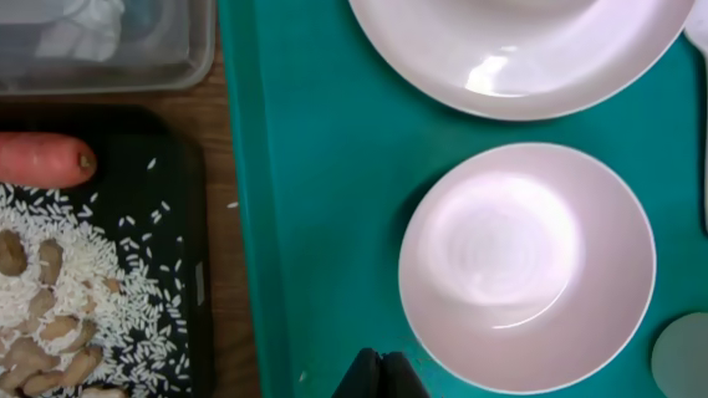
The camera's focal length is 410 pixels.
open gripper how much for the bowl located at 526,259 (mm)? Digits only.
119

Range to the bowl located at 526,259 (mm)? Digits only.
230

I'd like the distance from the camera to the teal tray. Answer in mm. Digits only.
227

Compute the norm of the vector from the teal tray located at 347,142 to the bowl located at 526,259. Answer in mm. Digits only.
121

